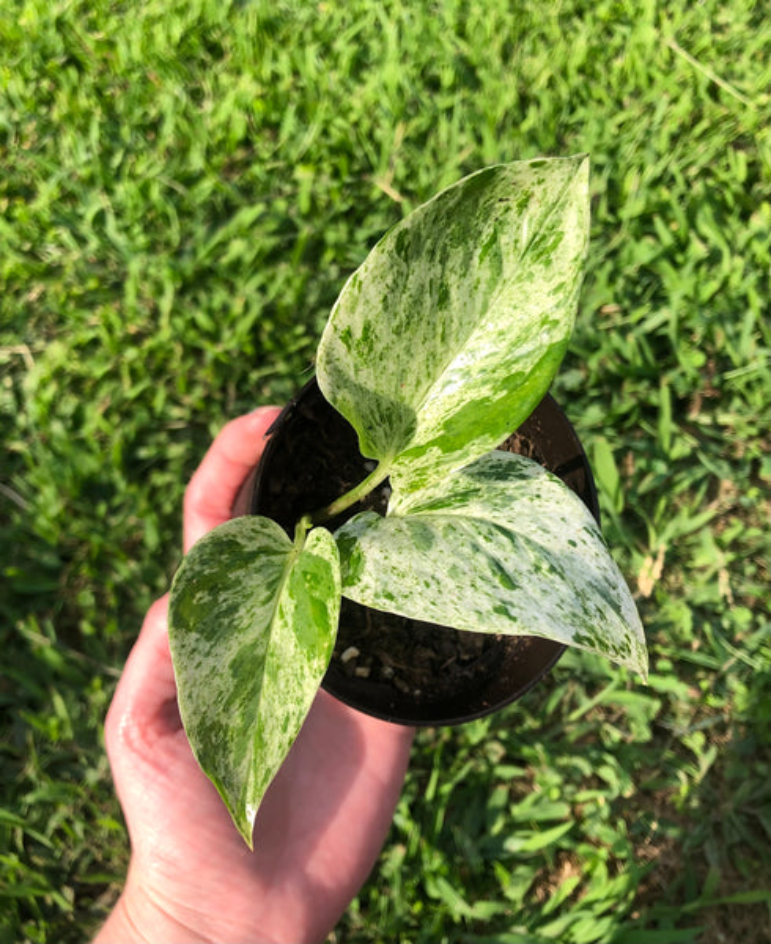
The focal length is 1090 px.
Before I do anything, I need to know how wide the small nursery pot at (391, 641) is. (Unit: cm)
8.8 cm.
From end to end, how long is the pothos plant at (439, 463) in cm?
17.2 cm.
Depth check: which is nearer the camera, the pothos plant at (439, 463) or the small nursery pot at (391, 641)?
The pothos plant.
how far is it the small nursery pot at (391, 641) to the green and white leaf at (458, 317)
(Unit: cm)
12.1 cm.
